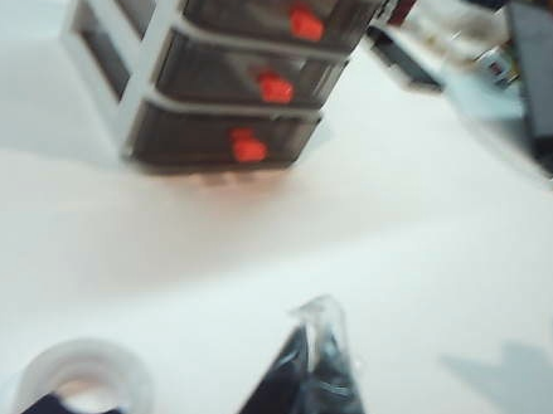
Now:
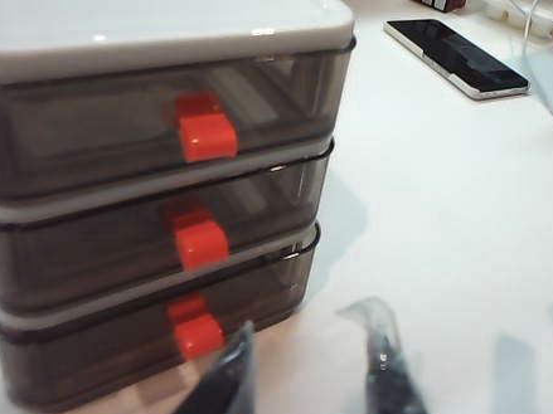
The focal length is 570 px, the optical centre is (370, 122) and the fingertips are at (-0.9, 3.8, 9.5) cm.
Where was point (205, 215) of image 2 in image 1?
[279, 75]
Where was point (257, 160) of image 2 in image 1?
[313, 53]
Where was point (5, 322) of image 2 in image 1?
[155, 101]
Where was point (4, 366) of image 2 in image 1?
[135, 133]
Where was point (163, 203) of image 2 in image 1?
[254, 62]
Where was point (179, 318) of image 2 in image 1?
[238, 138]
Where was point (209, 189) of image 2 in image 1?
[283, 62]
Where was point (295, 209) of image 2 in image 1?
[317, 94]
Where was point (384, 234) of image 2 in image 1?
[344, 144]
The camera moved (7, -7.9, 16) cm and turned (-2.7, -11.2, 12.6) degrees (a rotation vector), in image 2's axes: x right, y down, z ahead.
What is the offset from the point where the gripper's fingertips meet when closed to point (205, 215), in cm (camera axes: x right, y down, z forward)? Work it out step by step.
Match in image 1: (279, 75)
Lens distortion: small
Without the rotation = (279, 75) rotated by (2.7, 11.2, -12.6) degrees = (379, 57)
Parallax in x = 379 - 205 = 174 px
Pixels from centre = 379 - 370 = 9 px
Depth = (focal length · move right - pixels from centre · move ahead) / parallax = (570 · 7 - 9 · 16) / 174 = (3990 - 144) / 174 = 3846 / 174 = 22.1 cm
Right of the camera = (x - centre x) · depth / focal length = (205 - 370) · 22.1 / 570 = -6.4 cm
Down from the camera = (y - centre y) · depth / focal length = (215 - 122) · 22.1 / 570 = 3.6 cm
From the fingertips = (right, down, depth) - fingertips = (-6.4, 3.6, 22.1) - (-0.9, 3.8, 9.5) = (-5.5, -0.2, 12.6) cm
Would closing now pinch that exact spot? no
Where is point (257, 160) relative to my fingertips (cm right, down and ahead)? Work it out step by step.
Match in image 1: (313, 53)
Lens distortion: small
Without the rotation = (313, 53) rotated by (2.7, 11.2, -12.6) degrees = (407, 28)
Parallax in x = 407 - 257 = 150 px
Pixels from centre = 407 - 370 = 37 px
Depth = (focal length · move right - pixels from centre · move ahead) / parallax = (570 · 7 - 37 · 16) / 150 = (3990 - 592) / 150 = 3398 / 150 = 22.7 cm
Right of the camera = (x - centre x) · depth / focal length = (257 - 370) · 22.7 / 570 = -4.5 cm
Down from the camera = (y - centre y) · depth / focal length = (160 - 122) · 22.7 / 570 = 1.5 cm
From the fingertips = (right, down, depth) - fingertips = (-4.5, 1.5, 22.7) - (-0.9, 3.8, 9.5) = (-3.6, -2.3, 13.2) cm
Would closing now pinch that exact spot? no
